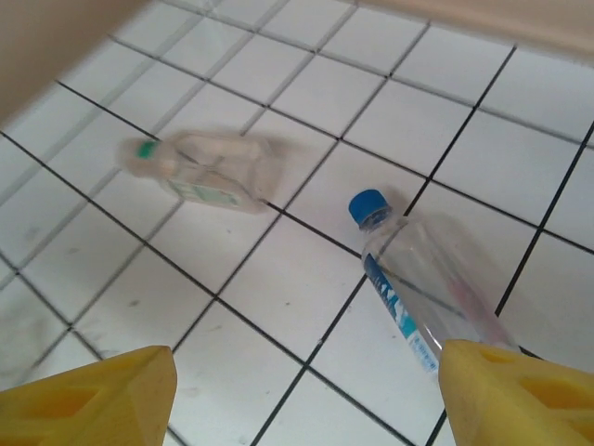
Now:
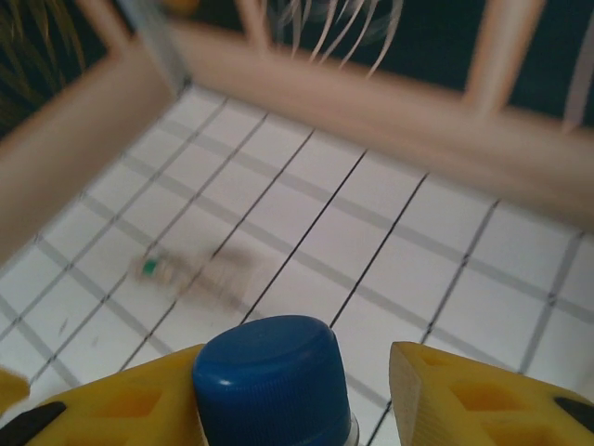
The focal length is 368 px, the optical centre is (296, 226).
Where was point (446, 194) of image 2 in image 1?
[549, 63]
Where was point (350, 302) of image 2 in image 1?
[427, 191]
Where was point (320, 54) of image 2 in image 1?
out of view
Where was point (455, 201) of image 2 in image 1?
[562, 70]
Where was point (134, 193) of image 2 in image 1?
[125, 80]
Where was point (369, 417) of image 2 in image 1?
hidden
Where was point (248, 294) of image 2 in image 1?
[281, 189]
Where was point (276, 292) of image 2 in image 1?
[320, 185]
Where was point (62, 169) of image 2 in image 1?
[32, 53]
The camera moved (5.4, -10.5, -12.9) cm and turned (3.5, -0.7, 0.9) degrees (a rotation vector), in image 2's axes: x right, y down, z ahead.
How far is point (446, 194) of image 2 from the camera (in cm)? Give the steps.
Match in image 1: (549, 63)
Lens distortion: small
With the camera's turn undone = (549, 63) rotated by (-3.5, 0.7, -0.9) degrees = (547, 84)
Disparity in y = 84 - 194 = -110 px
Pixels from centre = 84 - 226 = -142 px
Depth = (focal length * move down - pixels from centre * move ahead) / disparity = (368 * (-10.5) - (-142) * (-12.9)) / (-110) = (-3864 - 1831.8) / (-110) = -5695.8 / (-110) = 51.8 cm
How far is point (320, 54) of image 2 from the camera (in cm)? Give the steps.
Match in image 1: out of view, so can't triangulate
Estimated depth: about 52.5 cm
